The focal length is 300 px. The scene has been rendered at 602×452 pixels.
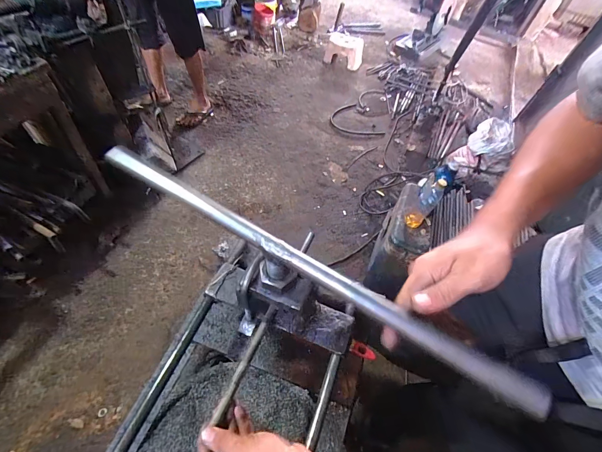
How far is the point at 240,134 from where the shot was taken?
5.788 feet

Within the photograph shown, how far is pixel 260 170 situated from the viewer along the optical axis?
161.3 cm

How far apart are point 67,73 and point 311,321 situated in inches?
47.22

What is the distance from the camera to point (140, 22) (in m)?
1.242

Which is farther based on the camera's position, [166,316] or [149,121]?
[149,121]

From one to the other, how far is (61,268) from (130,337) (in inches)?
15.42

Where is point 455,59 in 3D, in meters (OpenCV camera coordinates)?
(0.765, -0.826, 1.487)

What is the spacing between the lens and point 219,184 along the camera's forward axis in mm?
1523

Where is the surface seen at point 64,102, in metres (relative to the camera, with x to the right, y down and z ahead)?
(-0.853, -0.446, 1.084)

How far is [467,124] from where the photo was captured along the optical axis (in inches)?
78.69

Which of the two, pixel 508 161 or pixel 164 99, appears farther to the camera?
pixel 164 99

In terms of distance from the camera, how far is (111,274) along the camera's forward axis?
119.7 cm

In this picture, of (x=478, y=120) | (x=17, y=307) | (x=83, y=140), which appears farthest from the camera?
(x=478, y=120)

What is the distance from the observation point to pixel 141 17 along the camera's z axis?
4.170 ft

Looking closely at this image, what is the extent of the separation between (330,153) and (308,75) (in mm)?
860

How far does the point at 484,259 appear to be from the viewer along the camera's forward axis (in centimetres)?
26.1

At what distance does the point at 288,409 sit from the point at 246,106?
1736mm

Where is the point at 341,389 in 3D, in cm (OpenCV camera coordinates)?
(6.2, 25.1, 46.1)

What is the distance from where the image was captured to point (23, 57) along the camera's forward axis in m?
0.874

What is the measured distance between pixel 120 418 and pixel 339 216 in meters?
1.127

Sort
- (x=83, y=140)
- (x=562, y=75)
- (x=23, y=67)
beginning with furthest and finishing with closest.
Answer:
(x=562, y=75), (x=83, y=140), (x=23, y=67)

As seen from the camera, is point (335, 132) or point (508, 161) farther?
point (335, 132)

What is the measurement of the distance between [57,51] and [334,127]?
135.9 centimetres
